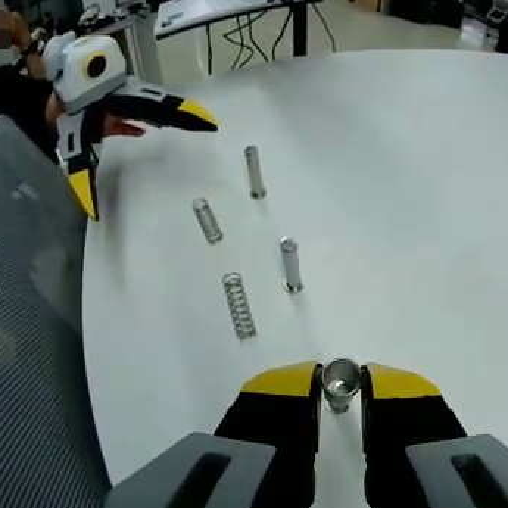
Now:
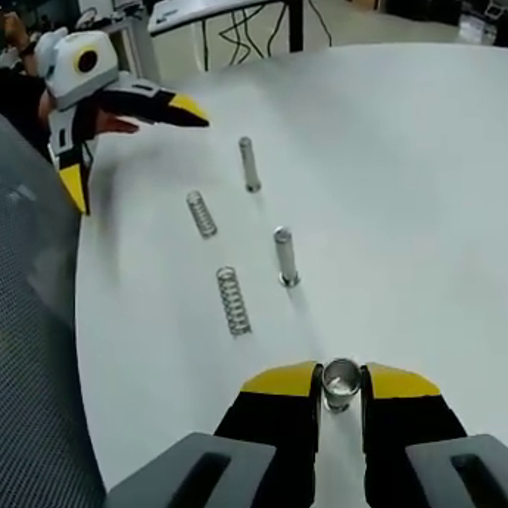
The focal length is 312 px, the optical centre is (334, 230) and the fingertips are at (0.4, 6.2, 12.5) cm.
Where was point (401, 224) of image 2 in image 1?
[401, 232]
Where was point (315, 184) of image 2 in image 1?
[319, 192]
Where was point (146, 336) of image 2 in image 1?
[153, 339]
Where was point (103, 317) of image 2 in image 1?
[111, 320]
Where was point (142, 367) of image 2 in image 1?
[149, 369]
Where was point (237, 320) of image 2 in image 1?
[243, 324]
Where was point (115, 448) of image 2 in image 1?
[121, 450]
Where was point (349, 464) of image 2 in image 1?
[349, 464]
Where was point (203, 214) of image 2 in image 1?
[209, 220]
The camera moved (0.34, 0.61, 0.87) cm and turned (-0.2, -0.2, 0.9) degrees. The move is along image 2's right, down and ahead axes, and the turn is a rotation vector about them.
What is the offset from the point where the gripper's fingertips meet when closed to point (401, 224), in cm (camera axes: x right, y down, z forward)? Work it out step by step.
Same point in image 1: (401, 232)
Lens distortion: small
With the camera's turn undone = (401, 232) rotated by (0.2, 0.2, -0.9) degrees = (402, 230)
Disparity in y = 230 - 224 = 6 px, too small to triangulate
Depth ~ 28.4 cm
Right of the camera = (x - centre x) * depth / focal length = (401 - 334) * 28.4 / 312 = 6.1 cm
Down from the camera = (y - centre y) * depth / focal length = (224 - 230) * 28.4 / 312 = -0.5 cm
From the fingertips = (right, down, depth) - fingertips = (6.1, -0.5, 28.4) - (0.4, 6.2, 12.5) = (5.7, -6.7, 15.9) cm
Would closing now pinch that exact spot? no
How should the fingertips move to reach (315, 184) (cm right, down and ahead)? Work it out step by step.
Same point in image 1: (319, 192)
Lens distortion: small
With the camera's turn undone = (319, 192) rotated by (0.2, 0.2, -0.9) degrees = (319, 191)
Disparity in y = 191 - 184 = 7 px, too small to triangulate
Depth ~ 31.3 cm
Right of the camera = (x - centre x) * depth / focal length = (315 - 334) * 31.3 / 312 = -1.9 cm
Down from the camera = (y - centre y) * depth / focal length = (184 - 230) * 31.3 / 312 = -4.6 cm
From the fingertips = (right, down, depth) - fingertips = (-1.9, -4.6, 31.3) - (0.4, 6.2, 12.5) = (-2.3, -10.8, 18.8) cm
Would closing now pinch that exact spot? no
